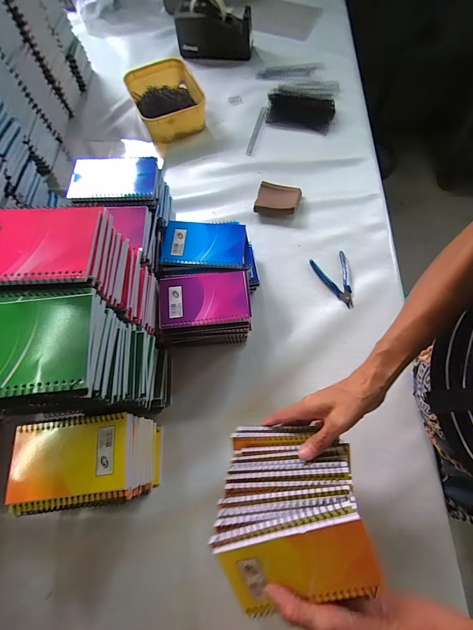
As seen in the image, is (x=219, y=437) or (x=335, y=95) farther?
(x=335, y=95)

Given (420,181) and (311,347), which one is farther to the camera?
(420,181)

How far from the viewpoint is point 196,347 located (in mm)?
515

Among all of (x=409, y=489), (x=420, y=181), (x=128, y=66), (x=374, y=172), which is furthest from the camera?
(x=420, y=181)

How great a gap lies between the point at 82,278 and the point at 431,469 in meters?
0.534

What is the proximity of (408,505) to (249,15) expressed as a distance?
1.172 meters

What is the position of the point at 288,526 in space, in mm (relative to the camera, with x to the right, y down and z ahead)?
(45, 184, 255)

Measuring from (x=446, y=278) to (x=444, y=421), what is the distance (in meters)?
0.166

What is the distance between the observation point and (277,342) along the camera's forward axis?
52.3cm

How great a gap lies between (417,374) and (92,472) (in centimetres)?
44.0

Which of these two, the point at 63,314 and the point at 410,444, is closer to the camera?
the point at 63,314

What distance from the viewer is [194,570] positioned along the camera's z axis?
39.6 centimetres

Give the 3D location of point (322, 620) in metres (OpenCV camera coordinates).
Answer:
(0.073, 0.262, 0.251)

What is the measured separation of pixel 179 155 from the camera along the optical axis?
705mm

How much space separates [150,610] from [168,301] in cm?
40.9

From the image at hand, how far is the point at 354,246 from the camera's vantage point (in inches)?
23.48

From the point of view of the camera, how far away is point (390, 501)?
1.421 feet

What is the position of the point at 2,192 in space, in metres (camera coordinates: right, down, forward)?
(-0.408, -0.213, 0.510)

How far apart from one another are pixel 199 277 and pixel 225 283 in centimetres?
4.3

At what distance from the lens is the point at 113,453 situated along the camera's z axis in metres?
0.337

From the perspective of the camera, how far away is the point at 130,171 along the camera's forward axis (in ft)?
1.572

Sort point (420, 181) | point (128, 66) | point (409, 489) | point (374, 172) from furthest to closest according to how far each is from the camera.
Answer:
point (420, 181)
point (128, 66)
point (374, 172)
point (409, 489)

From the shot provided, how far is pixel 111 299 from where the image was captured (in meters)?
0.317
